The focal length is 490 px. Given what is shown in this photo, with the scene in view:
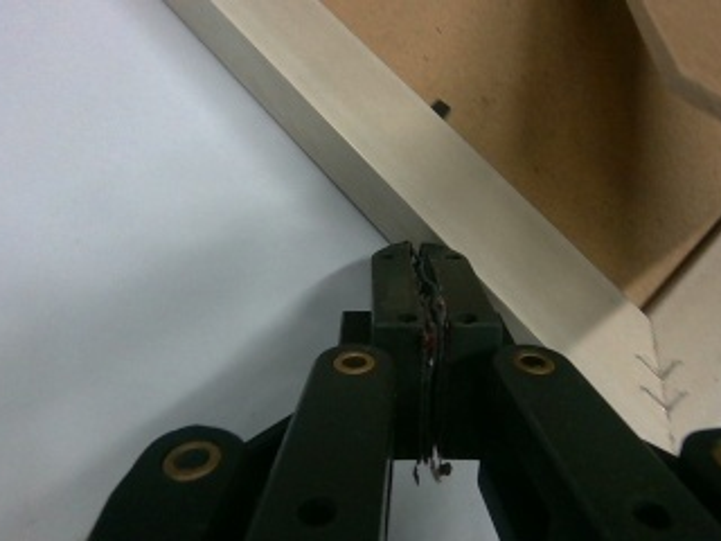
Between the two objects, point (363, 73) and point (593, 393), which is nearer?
point (593, 393)

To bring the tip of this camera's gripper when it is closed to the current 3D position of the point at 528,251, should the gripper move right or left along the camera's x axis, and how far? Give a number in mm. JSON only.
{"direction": "right", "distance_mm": 31}

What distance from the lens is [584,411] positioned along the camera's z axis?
6.1cm

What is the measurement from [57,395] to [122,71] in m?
0.09

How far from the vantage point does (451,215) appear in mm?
117

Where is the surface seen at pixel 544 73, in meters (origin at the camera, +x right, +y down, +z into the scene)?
(0.069, -0.074, 0.181)

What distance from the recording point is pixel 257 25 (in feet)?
0.44

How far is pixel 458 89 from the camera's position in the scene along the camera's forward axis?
16.4cm

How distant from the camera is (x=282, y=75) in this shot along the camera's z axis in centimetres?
13.2

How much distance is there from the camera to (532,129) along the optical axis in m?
0.17

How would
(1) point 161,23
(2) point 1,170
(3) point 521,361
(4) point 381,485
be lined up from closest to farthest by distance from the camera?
(4) point 381,485, (3) point 521,361, (2) point 1,170, (1) point 161,23

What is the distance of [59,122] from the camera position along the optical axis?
0.13 meters

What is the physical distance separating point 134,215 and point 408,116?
76 millimetres

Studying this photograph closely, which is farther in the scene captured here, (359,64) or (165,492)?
(359,64)

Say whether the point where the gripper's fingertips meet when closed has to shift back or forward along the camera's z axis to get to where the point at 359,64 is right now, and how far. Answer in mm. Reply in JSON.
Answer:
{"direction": "forward", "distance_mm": 26}

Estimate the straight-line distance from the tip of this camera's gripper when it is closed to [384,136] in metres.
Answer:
0.04

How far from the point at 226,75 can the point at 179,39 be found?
0.059 ft

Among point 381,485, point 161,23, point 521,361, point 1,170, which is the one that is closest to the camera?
point 381,485

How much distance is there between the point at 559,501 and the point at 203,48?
0.485 ft

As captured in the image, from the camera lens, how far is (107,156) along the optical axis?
128mm

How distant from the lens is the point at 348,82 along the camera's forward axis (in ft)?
0.43

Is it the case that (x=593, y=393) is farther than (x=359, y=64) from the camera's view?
No

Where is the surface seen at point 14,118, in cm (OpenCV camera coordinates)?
(-8.9, -3.9, 12.6)

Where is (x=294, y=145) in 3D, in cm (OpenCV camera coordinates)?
(-1.9, -3.6, 14.2)

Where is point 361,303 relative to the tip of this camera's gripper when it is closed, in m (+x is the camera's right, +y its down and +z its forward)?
(-0.011, 0.001, 0.011)

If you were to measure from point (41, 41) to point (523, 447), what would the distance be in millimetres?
157
